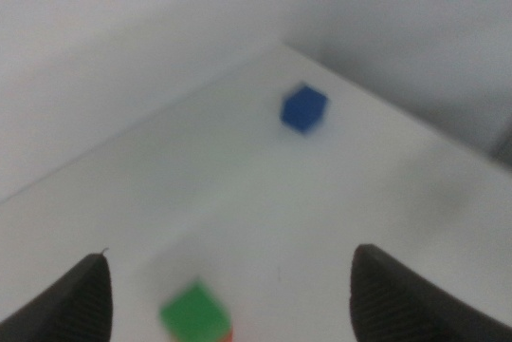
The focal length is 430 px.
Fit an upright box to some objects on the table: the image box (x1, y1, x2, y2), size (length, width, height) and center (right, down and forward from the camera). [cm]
blue cube: [281, 86, 328, 134]; [5.4, 5.2, 6.1]; [7.5, -8.7, 68.9] cm

